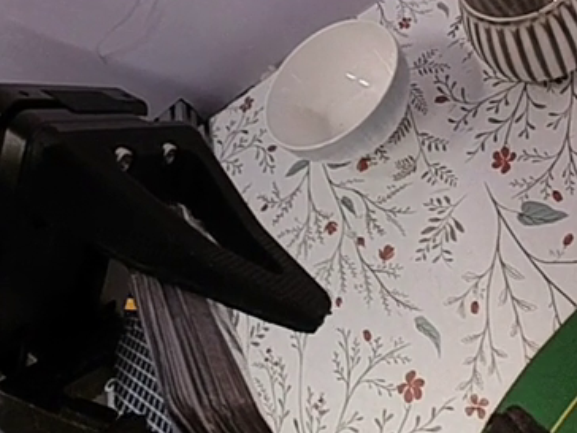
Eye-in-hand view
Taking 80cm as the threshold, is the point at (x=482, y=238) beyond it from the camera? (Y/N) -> N
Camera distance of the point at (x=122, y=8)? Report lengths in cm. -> 52.4cm
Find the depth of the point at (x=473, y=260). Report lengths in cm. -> 33.4cm
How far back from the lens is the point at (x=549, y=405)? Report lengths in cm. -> 26.6cm
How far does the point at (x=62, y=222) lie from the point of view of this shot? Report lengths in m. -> 0.122m
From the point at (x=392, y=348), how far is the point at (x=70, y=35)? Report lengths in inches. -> 18.1in
